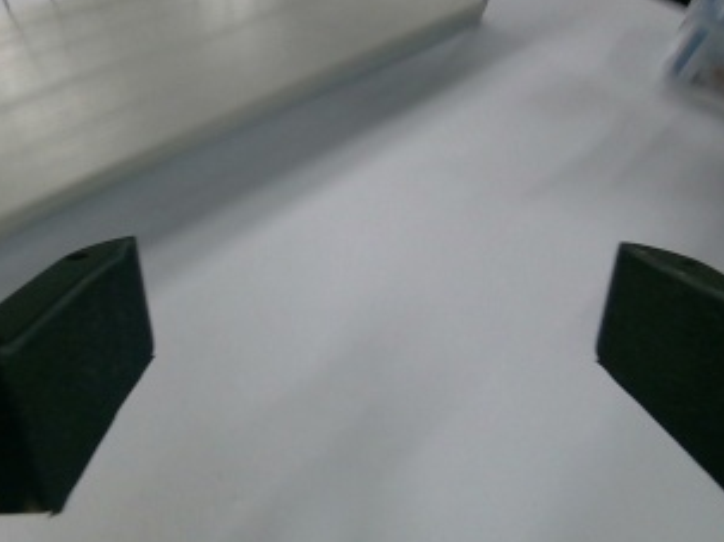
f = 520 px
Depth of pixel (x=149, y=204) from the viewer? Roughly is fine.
23 centimeters
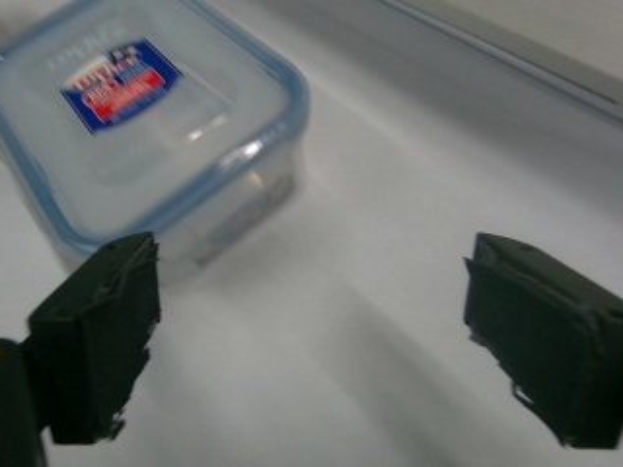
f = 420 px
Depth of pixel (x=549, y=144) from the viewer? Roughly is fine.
18 centimeters
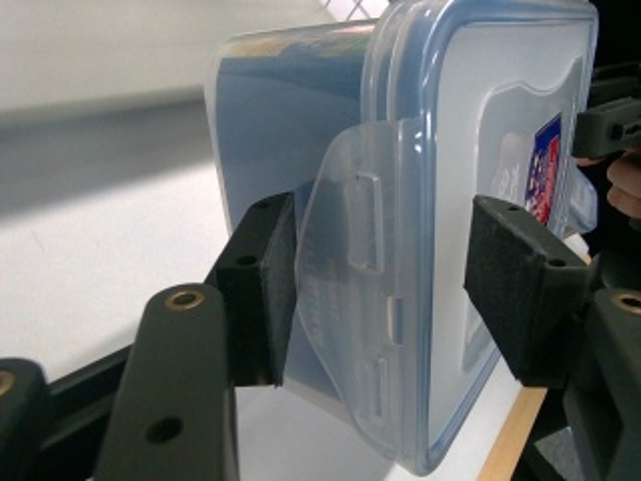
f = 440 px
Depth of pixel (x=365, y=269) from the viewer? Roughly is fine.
10 centimeters
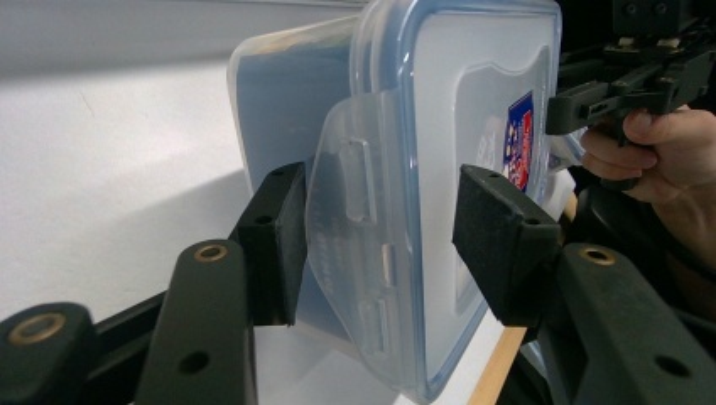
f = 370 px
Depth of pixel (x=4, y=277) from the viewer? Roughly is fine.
11 centimeters
